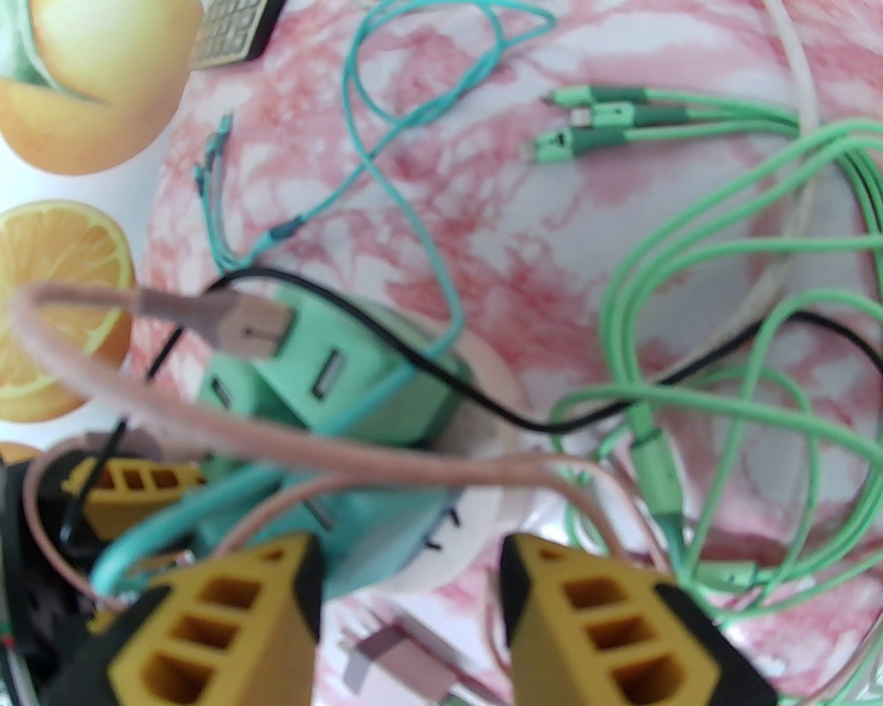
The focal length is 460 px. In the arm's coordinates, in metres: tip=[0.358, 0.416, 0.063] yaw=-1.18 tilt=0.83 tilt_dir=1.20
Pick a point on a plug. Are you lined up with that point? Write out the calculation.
Plug: at (240, 325)
Spot straight below the gripper: (536, 499)
Error right in the image ≈ -0.033 m
Error up in the image ≈ 0.051 m
Image right, in the arm's axes = (cos(yaw), sin(yaw)) = (cos(-1.18), sin(-1.18)) = (0.381, -0.925)
Image up, in the arm's axes = (-sin(yaw), cos(yaw)) = (0.925, 0.381)
Move = error right × image right + error up × image up = -0.033 × (0.381, -0.925) + 0.051 × (0.925, 0.381) = (0.035, 0.050) m
Target = tip + move = (0.358, 0.416) + (0.035, 0.050) = (0.393, 0.466) m
Length of the move = √(0.035² + 0.050²) = 0.061 m
Lined up (within 0.02 m)? 0.061 ≥ 0.02, so no
